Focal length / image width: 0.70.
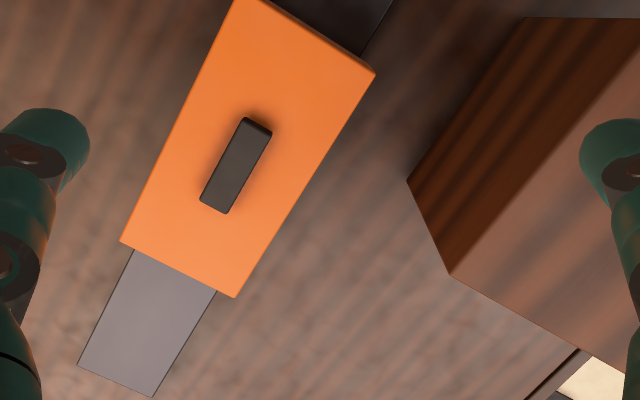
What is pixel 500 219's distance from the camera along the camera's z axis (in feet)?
0.697

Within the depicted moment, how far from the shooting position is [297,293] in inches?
15.60

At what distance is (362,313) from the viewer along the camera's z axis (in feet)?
1.322

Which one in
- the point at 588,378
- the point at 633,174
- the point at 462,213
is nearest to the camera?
the point at 633,174

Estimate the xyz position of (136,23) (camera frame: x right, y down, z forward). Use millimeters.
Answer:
(-128, -123, 314)

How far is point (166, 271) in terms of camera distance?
14.59 inches

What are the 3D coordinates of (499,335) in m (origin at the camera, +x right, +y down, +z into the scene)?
(0.163, 0.123, 0.409)

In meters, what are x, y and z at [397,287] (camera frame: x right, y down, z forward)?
(0.067, 0.076, 0.392)

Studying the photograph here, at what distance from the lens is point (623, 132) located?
103mm

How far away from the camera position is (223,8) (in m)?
0.309

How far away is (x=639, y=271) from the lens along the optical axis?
7.1 cm

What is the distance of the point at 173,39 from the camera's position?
1.042 feet

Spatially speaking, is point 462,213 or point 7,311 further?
point 462,213

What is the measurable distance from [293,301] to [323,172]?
0.406 ft

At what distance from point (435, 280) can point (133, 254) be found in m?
0.253

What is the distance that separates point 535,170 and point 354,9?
0.525 feet

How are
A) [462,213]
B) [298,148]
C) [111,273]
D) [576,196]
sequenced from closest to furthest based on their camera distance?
1. [576,196]
2. [462,213]
3. [298,148]
4. [111,273]

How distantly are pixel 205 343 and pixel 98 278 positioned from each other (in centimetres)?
11.2

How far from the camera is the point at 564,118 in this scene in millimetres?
203

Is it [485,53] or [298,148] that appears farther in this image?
[485,53]

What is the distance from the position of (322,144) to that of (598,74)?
0.471ft

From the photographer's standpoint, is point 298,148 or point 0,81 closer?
point 298,148

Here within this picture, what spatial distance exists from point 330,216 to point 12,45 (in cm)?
26.3
